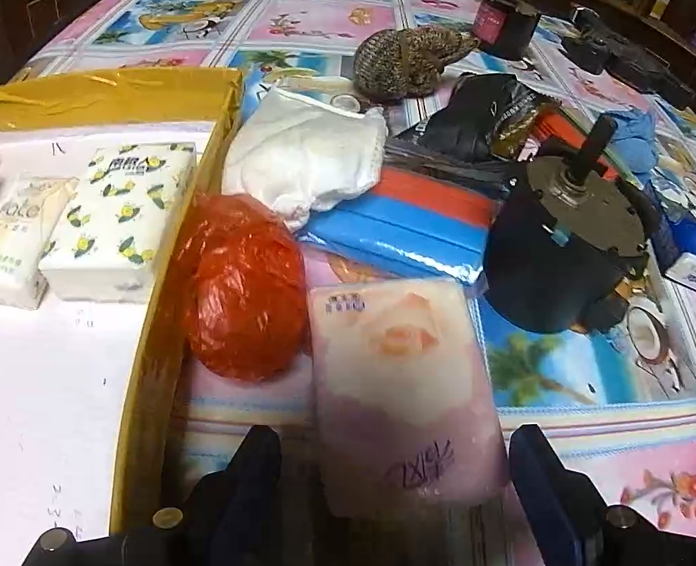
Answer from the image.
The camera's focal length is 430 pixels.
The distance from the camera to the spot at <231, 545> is 2.9in.
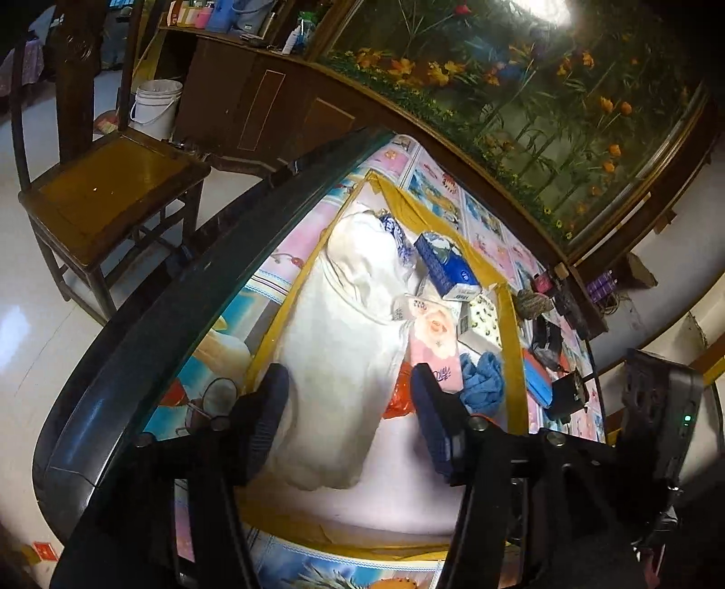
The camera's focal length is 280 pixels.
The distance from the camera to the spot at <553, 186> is 44.5in.
